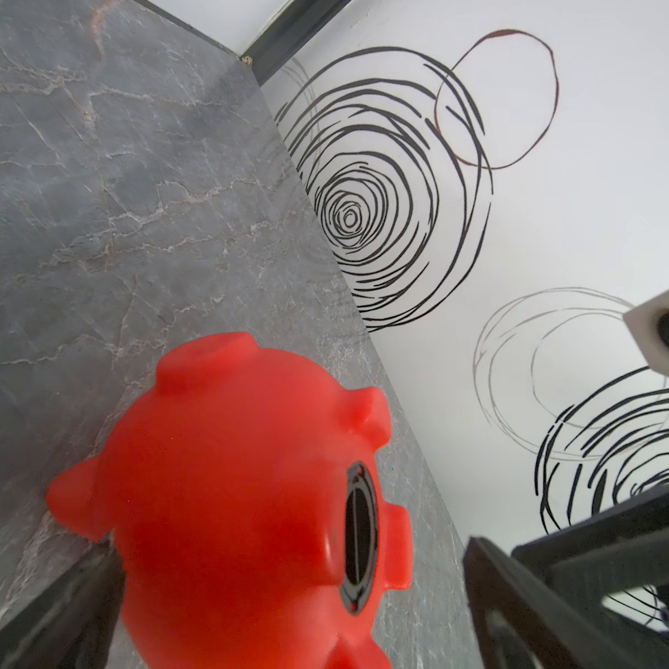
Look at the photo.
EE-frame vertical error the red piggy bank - Up: 0.014 metres.
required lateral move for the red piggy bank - Left.
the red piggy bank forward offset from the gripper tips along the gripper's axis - 0.007 metres.
